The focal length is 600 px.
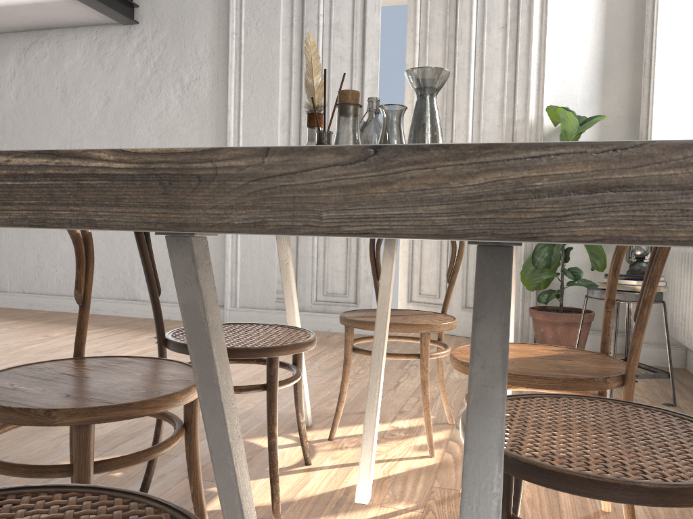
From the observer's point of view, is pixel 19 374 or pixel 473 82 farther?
pixel 473 82

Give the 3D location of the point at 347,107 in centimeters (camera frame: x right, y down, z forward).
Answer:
(0, -26, 100)

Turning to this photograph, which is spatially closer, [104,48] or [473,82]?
[473,82]

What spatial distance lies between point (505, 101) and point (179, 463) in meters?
3.41

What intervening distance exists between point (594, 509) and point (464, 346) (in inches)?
23.1

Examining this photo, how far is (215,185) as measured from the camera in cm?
21

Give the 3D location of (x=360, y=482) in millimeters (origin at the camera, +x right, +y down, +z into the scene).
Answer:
(39, 615, 1693)

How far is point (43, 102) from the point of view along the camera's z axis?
208 inches

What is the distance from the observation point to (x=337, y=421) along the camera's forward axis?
7.14 feet

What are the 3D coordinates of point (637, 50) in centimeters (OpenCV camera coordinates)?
(192, -141, 395)

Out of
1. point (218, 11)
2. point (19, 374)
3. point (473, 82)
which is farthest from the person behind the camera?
point (218, 11)

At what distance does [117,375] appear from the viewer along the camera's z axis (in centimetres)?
123

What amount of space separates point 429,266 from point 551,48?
1.78m

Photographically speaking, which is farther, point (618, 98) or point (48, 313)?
point (48, 313)

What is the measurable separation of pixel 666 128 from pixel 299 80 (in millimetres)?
2592

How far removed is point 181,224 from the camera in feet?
0.69

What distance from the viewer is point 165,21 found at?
193 inches

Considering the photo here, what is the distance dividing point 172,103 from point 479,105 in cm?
247

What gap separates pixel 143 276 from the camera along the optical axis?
5.07 meters

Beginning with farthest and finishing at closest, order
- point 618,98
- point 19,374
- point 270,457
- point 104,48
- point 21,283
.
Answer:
point 21,283 → point 104,48 → point 618,98 → point 270,457 → point 19,374

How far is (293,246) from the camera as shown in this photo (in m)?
4.73

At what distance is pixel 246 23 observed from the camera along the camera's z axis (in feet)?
15.5

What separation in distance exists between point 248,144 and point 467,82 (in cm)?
174
